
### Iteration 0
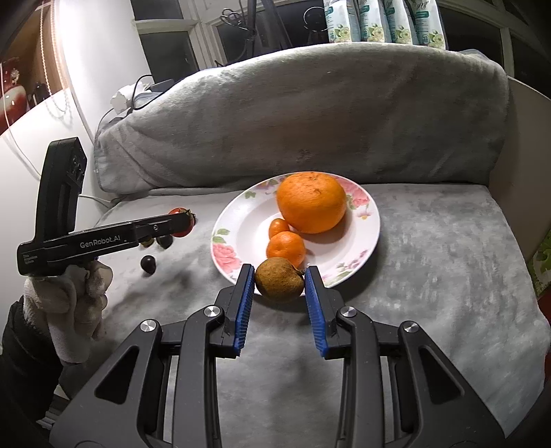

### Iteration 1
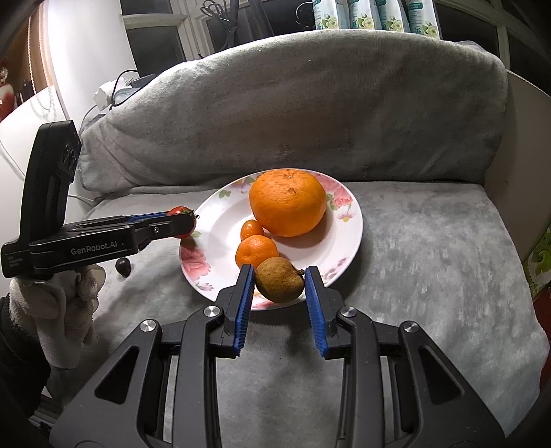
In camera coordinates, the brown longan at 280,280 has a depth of 11.7 cm.
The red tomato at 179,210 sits 18.3 cm from the camera.
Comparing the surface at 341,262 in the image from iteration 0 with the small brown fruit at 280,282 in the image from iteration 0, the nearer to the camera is the small brown fruit at 280,282 in the image from iteration 0.
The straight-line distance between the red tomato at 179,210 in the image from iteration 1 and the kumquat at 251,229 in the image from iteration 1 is 7.2 cm.
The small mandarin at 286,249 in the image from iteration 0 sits 18.8 cm from the camera.
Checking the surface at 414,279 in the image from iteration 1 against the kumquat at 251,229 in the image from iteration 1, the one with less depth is the surface at 414,279 in the image from iteration 1.
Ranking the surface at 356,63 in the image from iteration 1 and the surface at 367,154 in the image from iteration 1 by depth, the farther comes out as the surface at 367,154 in the image from iteration 1.
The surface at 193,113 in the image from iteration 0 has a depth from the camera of 26.3 cm.
